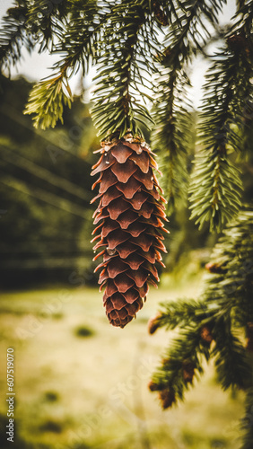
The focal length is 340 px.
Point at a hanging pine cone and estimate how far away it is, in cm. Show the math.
Pixel: (127, 226)
Edges: (122, 327), (127, 135)
Size in the image = sqrt((127 - 122)^2 + (327 - 135)^2) = 192 px
Physical size: about 12.2 cm
Distance from the camera = focal length * physical size / size in the image = 340 * 12.2 / 192 = 21.6 cm
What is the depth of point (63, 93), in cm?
24.8
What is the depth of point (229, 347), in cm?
27.6
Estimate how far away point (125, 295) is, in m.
0.218
